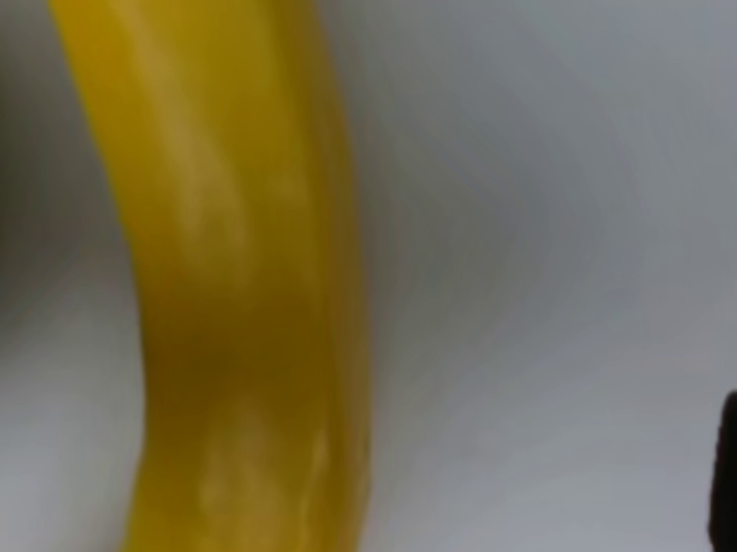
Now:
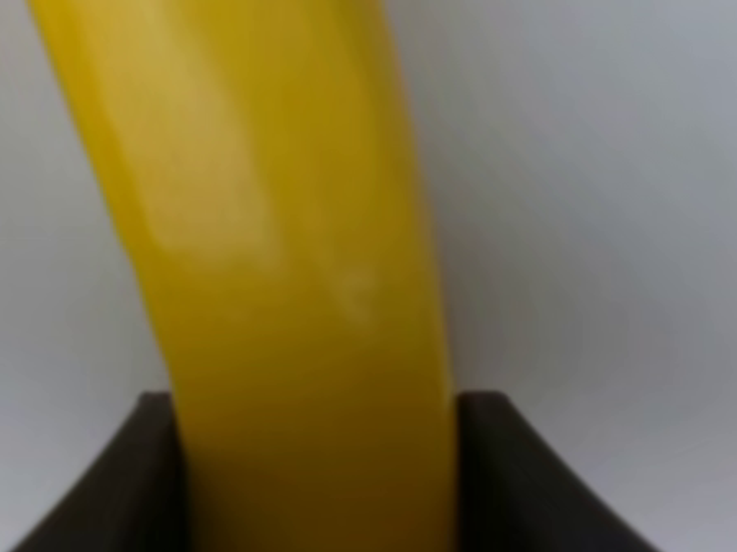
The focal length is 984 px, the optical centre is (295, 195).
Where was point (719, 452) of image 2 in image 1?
[654, 334]
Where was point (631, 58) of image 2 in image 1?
[561, 12]
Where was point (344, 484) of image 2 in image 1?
[335, 324]
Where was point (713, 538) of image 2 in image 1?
[654, 406]
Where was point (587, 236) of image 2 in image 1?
[534, 158]
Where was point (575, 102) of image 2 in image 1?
[518, 49]
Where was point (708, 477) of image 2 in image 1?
[646, 355]
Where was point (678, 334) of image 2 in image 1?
[614, 236]
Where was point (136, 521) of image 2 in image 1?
on the gripper
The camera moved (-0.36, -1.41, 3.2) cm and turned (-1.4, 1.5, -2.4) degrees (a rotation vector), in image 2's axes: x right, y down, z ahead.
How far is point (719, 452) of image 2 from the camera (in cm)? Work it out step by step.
Match in image 1: (654, 334)
Lens distortion: small
Corrected for the turn = (654, 334) rotated by (1.4, -1.5, 2.4) degrees = (618, 323)
Parallax in y = 323 - 452 = -129 px
Pixels from centre = 323 - 195 = 128 px
Depth = (focal length · move down - pixels from centre · move ahead) / parallax = (984 · (-1.41) - 128 · 3.2) / (-129) = (-1387.44 - 409.6) / (-129) = -1797.04 / (-129) = 13.9 cm
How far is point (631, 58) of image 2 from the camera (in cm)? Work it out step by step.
Match in image 1: (561, 12)
Lens distortion: small
Corrected for the turn = (561, 12) rotated by (1.4, -1.5, 2.4) degrees = (543, -1)
Parallax in x = 543 - 631 = -88 px
Pixels from centre = 543 - 295 = 248 px
Depth = (focal length · move right - pixels from centre · move ahead) / parallax = (984 · (-0.36) - 248 · 3.2) / (-88) = (-354.24 - 793.6) / (-88) = -1147.84 / (-88) = 13.0 cm
